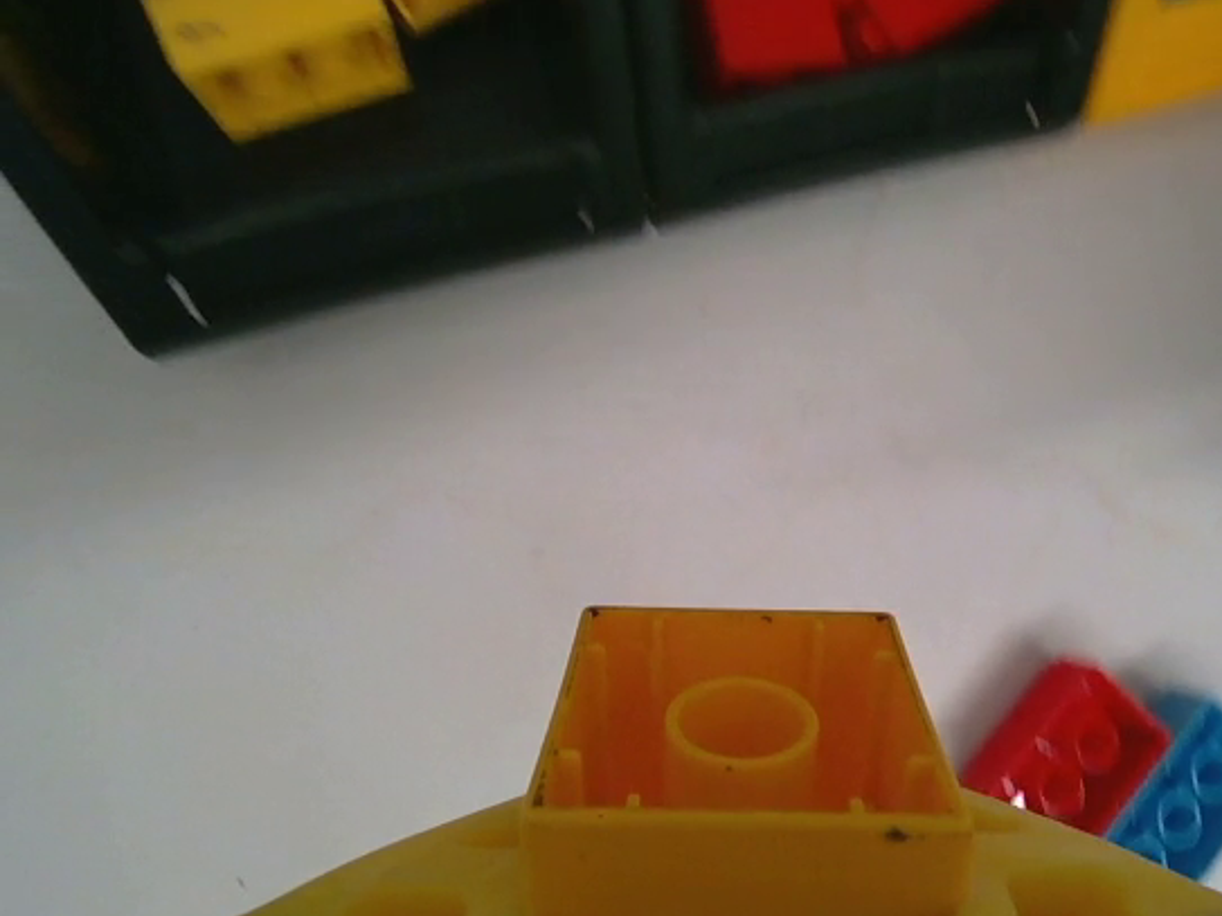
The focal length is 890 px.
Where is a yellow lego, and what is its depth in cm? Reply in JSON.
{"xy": [277, 48], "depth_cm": 19.9}
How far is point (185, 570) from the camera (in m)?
0.222
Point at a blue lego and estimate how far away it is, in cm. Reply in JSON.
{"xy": [1211, 777], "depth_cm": 24.6}
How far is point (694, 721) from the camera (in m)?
0.077
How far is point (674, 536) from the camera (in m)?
0.243
